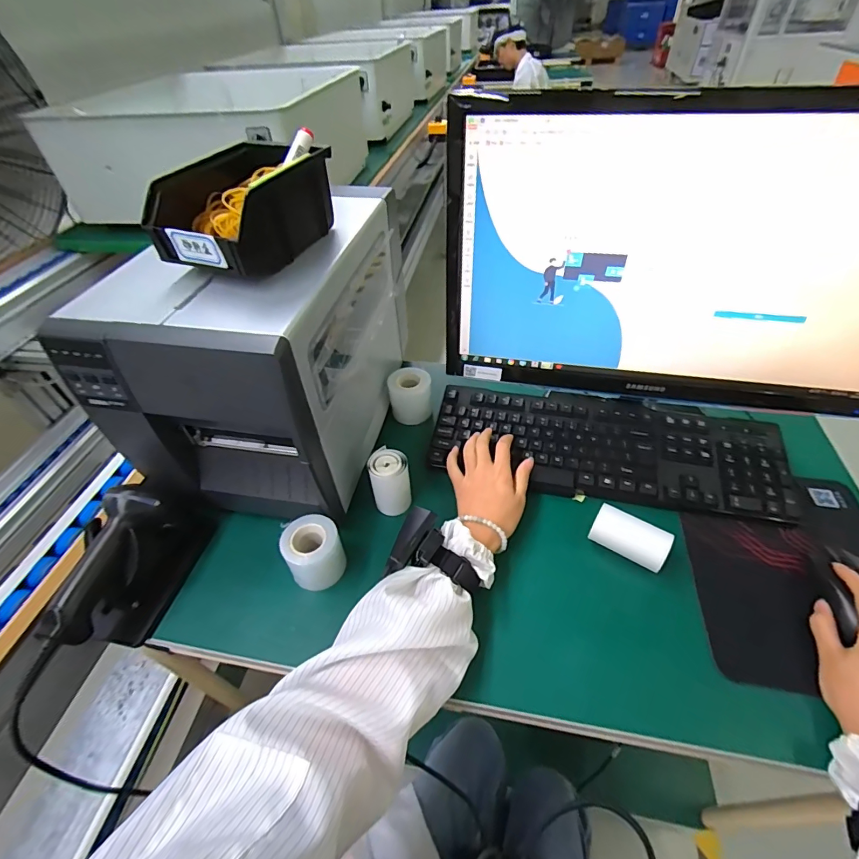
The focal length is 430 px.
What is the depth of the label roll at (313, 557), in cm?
48.7
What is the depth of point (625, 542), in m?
0.47
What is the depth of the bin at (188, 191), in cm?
43.7
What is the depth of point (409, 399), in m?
0.62
